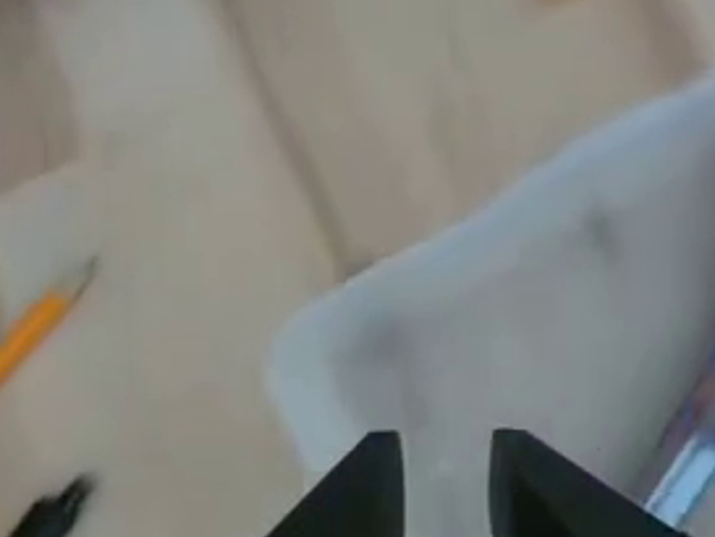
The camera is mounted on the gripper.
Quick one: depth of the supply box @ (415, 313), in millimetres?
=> Approximately 244 millimetres.
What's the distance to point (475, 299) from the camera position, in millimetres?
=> Approximately 243 millimetres.
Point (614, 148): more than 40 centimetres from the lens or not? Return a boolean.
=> False
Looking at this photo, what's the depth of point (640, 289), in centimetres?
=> Approximately 23.7 centimetres.
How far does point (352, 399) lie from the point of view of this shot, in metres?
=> Approximately 0.242 metres.
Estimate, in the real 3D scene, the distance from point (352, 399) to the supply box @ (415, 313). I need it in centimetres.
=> Approximately 3.0 centimetres.
